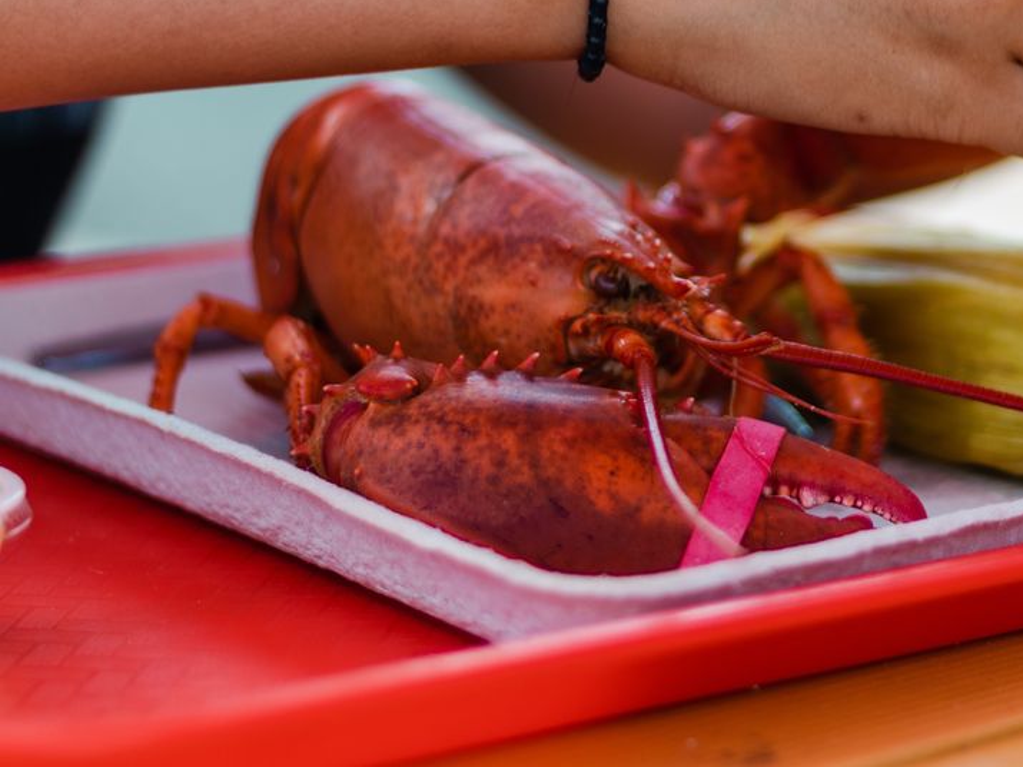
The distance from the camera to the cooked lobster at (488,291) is 58.8cm.
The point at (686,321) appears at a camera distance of 56.1cm.
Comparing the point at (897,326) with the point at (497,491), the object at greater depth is the point at (897,326).
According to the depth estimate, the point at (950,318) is 64.2cm from the camera.
